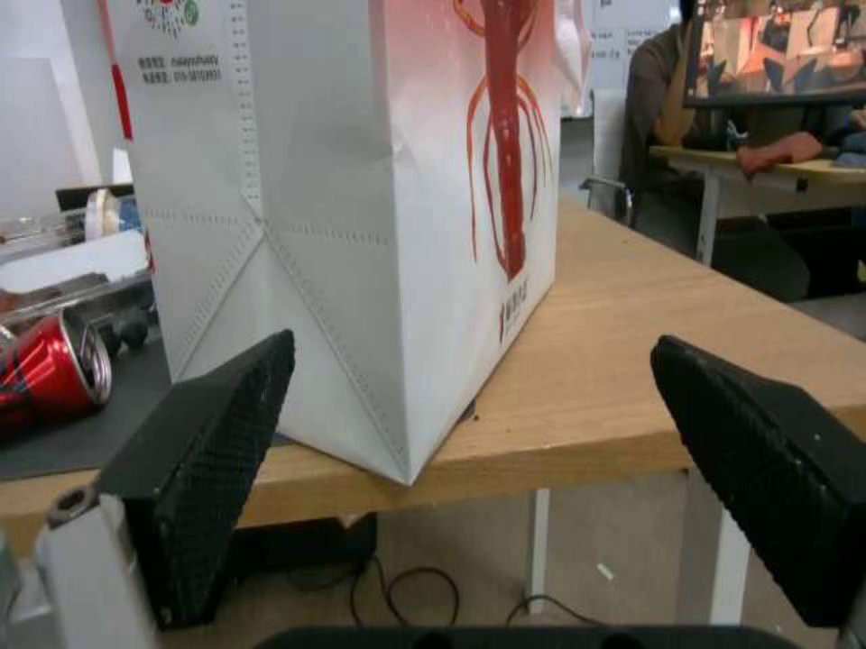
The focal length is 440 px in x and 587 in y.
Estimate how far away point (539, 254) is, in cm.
36.6
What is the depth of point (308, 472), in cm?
22.5
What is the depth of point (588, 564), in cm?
111.3
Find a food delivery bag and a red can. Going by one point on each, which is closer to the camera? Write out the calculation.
Food delivery bag: pixel (361, 225), depth ≈ 19.0 cm
Red can: pixel (50, 375), depth ≈ 26.4 cm
Depths: 19.0 < 26.4
Closer to the camera: food delivery bag
